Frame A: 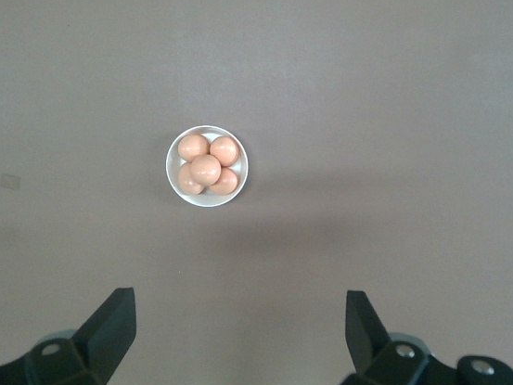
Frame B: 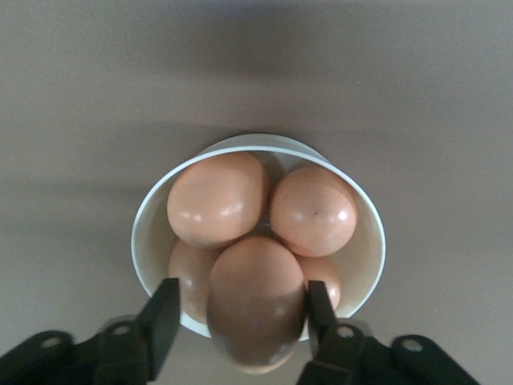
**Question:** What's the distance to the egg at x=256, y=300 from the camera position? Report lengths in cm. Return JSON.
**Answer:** {"estimate_cm": 13.5}

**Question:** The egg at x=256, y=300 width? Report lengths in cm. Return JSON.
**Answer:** {"estimate_cm": 3.8}

